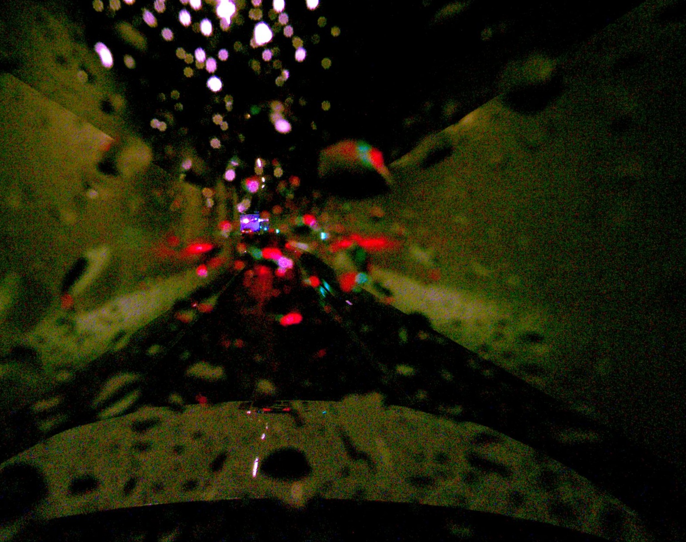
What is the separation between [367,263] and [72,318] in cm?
838

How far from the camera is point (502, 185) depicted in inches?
196

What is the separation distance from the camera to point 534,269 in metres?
4.57

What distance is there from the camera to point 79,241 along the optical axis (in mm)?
4609

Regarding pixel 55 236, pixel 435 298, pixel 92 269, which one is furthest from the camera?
pixel 435 298

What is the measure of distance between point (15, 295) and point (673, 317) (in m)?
4.93

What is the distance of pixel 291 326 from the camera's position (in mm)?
7517

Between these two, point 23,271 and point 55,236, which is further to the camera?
point 55,236

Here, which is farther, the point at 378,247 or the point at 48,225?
the point at 378,247

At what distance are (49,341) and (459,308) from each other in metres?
5.11

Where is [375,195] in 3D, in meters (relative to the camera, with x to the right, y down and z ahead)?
(0.77, -1.83, 10.62)

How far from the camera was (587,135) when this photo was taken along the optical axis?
12.2 feet

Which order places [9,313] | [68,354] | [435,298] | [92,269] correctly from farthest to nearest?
1. [435,298]
2. [92,269]
3. [68,354]
4. [9,313]

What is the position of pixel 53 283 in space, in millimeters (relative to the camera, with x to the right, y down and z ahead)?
(-2992, 140, 4033)

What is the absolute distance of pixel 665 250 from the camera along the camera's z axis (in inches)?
124

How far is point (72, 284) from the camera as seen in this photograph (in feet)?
14.7

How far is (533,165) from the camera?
174 inches

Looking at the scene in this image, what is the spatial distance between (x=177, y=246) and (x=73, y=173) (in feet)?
17.4

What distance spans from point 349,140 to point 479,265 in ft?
30.4

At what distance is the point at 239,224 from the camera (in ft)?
89.7

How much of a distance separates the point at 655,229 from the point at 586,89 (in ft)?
4.13

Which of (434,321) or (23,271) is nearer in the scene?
(23,271)

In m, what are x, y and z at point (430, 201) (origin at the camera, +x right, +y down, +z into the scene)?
(1.37, -1.10, 7.10)
